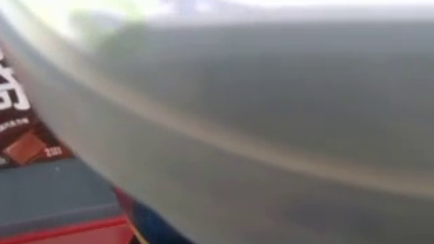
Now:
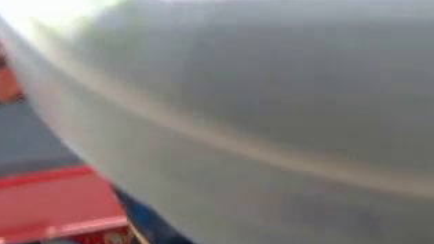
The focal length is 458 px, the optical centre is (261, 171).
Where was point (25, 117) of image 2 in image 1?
[41, 178]
